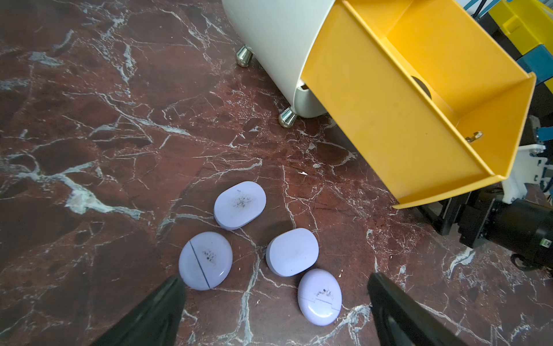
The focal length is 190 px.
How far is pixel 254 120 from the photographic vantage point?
29.2cm

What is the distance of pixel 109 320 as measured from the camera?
16.4 centimetres

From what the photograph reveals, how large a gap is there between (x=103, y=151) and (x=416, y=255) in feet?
1.400

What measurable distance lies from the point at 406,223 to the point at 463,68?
0.705 feet

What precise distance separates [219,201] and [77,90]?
0.706ft

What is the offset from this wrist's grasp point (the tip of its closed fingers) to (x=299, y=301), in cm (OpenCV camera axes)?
(2.5, 7.6, 10.8)

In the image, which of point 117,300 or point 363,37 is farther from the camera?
point 117,300

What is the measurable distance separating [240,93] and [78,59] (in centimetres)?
20.5

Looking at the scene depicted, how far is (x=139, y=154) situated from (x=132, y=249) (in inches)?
3.88

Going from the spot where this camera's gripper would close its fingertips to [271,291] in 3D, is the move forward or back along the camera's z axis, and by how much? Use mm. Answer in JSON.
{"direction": "forward", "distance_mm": 115}

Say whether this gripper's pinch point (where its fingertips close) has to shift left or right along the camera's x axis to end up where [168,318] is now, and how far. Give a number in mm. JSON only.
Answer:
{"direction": "left", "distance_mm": 46}

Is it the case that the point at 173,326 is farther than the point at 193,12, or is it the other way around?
the point at 193,12

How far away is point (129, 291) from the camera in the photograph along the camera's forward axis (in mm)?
176

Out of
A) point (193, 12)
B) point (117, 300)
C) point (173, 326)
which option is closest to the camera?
point (173, 326)

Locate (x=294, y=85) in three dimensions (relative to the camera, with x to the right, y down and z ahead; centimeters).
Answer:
(2.0, -8.7, 20.8)

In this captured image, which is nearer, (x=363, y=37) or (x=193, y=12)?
(x=363, y=37)

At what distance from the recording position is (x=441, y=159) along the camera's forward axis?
0.145 metres

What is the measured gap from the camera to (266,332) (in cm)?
19.5

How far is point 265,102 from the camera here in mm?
313

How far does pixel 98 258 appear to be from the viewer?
178mm

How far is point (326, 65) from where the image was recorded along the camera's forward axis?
17.6 cm

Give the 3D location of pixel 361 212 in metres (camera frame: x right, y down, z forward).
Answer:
(0.126, 0.056, 0.285)

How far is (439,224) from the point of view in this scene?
257 millimetres

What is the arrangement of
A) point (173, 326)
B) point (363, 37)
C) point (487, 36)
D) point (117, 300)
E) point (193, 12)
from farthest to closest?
point (193, 12), point (487, 36), point (117, 300), point (363, 37), point (173, 326)

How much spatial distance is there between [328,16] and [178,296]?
7.90 inches

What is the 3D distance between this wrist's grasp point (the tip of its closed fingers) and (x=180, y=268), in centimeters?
12.7

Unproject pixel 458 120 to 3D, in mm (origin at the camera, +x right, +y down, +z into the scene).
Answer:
(265, -70, 282)
